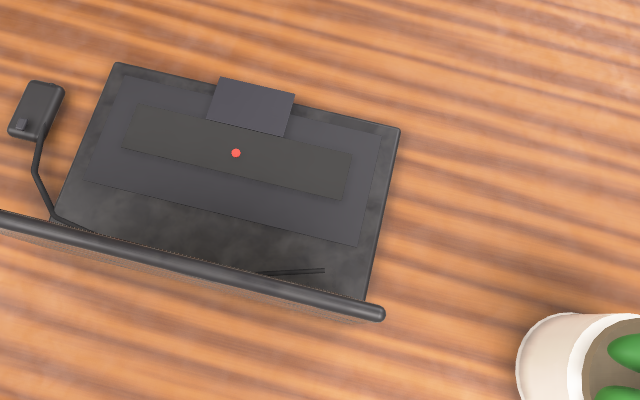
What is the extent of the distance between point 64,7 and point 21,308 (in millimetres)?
524

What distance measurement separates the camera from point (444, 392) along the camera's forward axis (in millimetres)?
667

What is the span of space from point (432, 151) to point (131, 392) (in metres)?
0.59

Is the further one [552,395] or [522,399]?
[522,399]

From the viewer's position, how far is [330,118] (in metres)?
0.76

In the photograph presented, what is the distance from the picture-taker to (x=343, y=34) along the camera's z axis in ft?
2.70

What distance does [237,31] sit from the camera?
2.683ft

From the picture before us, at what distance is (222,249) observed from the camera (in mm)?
694

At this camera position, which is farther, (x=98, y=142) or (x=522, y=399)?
(x=98, y=142)

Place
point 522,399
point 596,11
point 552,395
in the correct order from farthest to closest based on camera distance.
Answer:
point 596,11, point 522,399, point 552,395

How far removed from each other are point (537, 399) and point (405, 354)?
18.3cm

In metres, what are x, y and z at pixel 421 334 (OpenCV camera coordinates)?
(0.152, 0.201, 0.688)

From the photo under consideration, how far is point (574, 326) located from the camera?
23.63 inches

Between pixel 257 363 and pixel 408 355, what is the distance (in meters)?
0.22

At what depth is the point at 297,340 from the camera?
0.68m

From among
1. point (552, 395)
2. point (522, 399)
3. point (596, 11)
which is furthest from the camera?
point (596, 11)

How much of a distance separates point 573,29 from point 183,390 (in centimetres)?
89.9

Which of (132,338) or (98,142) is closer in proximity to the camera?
(132,338)

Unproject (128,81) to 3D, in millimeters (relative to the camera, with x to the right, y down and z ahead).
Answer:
(-318, -196, 761)

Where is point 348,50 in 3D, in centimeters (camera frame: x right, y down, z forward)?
(5.1, -26.5, 81.4)

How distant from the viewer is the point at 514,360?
681 millimetres

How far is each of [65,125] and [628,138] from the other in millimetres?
949

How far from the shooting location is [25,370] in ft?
2.16
